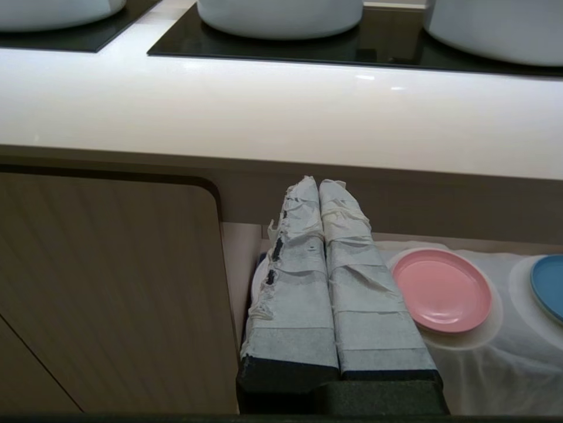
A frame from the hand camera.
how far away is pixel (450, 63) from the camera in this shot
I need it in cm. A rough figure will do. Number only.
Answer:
63
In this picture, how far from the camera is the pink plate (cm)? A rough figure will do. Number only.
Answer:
79
